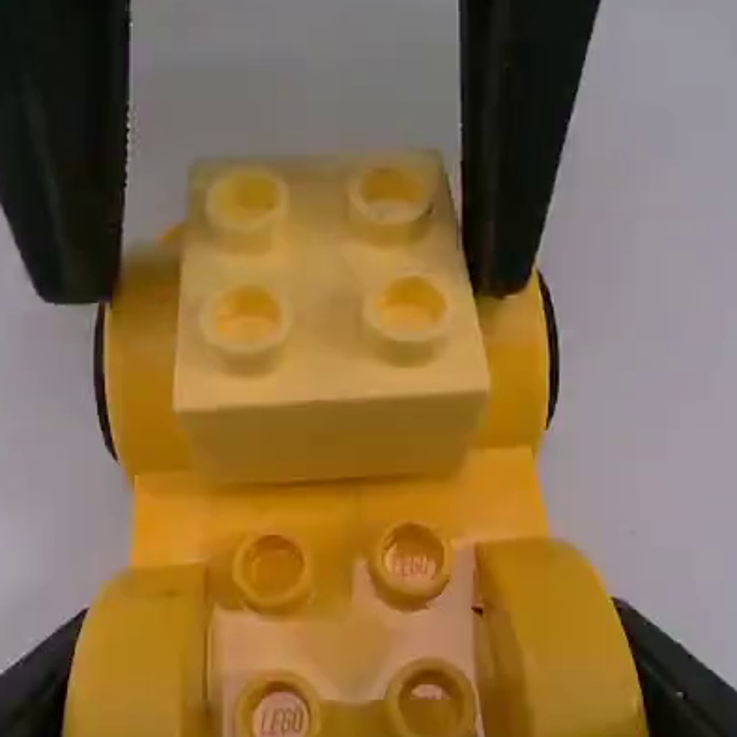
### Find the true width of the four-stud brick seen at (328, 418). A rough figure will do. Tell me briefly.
3 centimeters wide.

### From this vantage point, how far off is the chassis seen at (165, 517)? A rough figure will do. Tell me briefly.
Roughly 9 centimeters.

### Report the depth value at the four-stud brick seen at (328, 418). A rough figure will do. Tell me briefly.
Roughly 8 centimeters.

